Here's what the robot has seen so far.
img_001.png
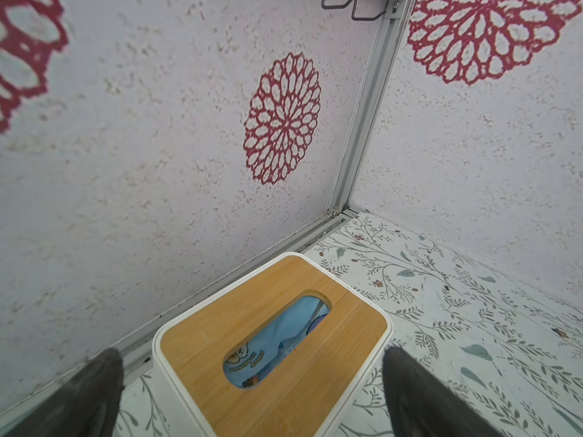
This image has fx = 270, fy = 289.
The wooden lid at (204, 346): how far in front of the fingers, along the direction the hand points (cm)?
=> about 7.4cm
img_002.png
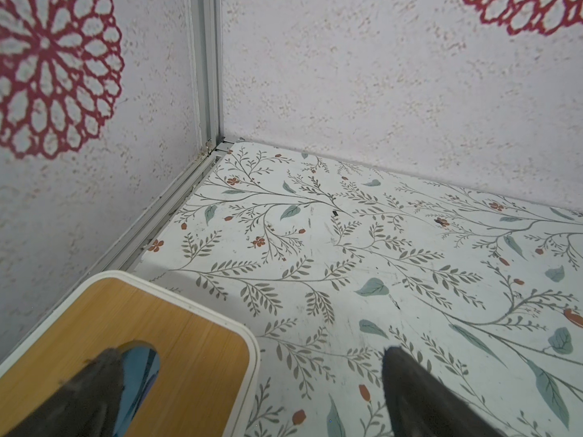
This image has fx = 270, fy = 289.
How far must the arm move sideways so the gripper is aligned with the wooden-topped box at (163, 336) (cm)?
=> left by 5.1cm
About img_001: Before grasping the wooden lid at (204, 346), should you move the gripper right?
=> no
